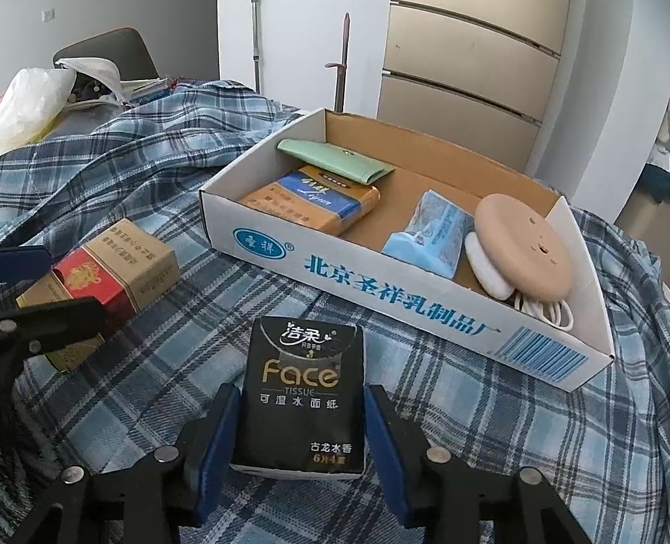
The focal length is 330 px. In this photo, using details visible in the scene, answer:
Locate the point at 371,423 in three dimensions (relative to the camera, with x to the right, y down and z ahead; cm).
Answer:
(1.3, 5.0, 10.0)

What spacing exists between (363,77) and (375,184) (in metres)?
1.369

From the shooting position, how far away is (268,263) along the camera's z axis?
17.3 centimetres

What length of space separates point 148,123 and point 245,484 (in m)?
0.339

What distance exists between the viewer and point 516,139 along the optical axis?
864 mm

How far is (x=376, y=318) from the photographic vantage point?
0.545 ft

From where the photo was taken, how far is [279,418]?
10.5 centimetres

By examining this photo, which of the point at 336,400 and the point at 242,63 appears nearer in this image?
the point at 336,400

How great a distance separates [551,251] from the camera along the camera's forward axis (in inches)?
7.01

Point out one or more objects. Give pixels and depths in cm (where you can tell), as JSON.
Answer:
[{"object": "orange-and-blue packet", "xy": [315, 204], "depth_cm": 19.7}, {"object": "shallow cardboard box", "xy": [411, 294], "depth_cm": 14.9}, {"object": "pale green flat pouch", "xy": [334, 161], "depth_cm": 22.3}, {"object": "white plastic bag", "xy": [18, 114]}, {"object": "light blue soft packet", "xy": [432, 230], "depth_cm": 17.6}, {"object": "beige panelled cabinet", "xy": [469, 55], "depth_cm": 75.0}]

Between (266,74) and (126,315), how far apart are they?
66.00 inches

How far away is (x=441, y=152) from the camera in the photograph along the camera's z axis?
27.1 cm

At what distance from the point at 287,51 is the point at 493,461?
5.596ft

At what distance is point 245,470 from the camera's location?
0.097 meters

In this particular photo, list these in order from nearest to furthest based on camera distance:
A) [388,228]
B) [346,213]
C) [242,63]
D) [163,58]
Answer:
1. [346,213]
2. [388,228]
3. [242,63]
4. [163,58]

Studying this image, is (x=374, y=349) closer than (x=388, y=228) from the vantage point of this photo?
Yes

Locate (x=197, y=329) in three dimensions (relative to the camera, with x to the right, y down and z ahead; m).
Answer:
(-0.068, 0.028, 0.149)

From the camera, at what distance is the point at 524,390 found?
0.146 metres
